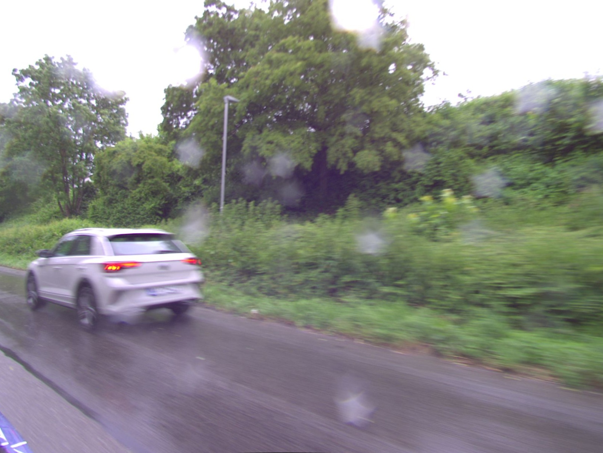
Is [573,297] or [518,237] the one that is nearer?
[573,297]

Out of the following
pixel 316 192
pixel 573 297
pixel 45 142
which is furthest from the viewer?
pixel 45 142

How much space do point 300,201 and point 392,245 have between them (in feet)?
38.5

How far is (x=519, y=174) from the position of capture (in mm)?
12712

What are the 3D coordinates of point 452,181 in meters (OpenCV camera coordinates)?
(5.21, -1.51, 13.25)

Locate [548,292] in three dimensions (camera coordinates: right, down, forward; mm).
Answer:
(3077, 802, 4821)

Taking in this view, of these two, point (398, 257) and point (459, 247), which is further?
point (398, 257)

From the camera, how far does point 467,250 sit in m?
6.08

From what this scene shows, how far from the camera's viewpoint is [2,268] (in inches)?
648

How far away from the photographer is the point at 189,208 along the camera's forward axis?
2436 cm

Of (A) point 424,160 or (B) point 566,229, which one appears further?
(A) point 424,160

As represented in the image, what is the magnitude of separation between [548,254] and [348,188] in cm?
1128

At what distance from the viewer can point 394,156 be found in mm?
13891

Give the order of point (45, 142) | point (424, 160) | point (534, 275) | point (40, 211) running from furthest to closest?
point (40, 211)
point (45, 142)
point (424, 160)
point (534, 275)

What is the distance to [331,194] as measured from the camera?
61.5ft

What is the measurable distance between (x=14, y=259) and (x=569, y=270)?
2102 centimetres

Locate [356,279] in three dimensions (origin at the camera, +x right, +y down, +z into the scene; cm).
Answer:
(96, 90, 660)

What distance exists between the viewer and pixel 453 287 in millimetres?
5574

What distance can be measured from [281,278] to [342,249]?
1.43 meters

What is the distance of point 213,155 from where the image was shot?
16.1m

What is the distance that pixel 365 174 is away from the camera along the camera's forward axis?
15.5 meters

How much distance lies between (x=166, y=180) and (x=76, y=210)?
15729 mm

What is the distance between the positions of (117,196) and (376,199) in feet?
62.7
